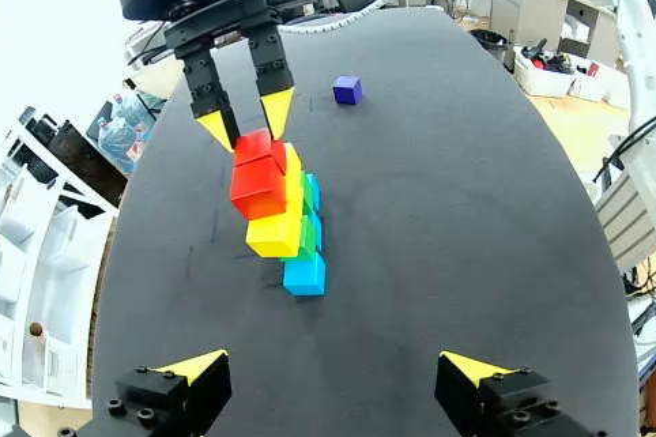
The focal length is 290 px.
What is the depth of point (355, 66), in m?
0.415
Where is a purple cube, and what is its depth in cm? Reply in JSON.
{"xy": [347, 87], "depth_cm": 34.2}
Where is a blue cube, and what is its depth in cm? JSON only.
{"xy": [305, 275], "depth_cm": 24.0}
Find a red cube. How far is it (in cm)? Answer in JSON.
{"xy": [256, 180], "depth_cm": 18.1}
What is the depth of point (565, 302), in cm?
20.7
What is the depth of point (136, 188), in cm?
40.0
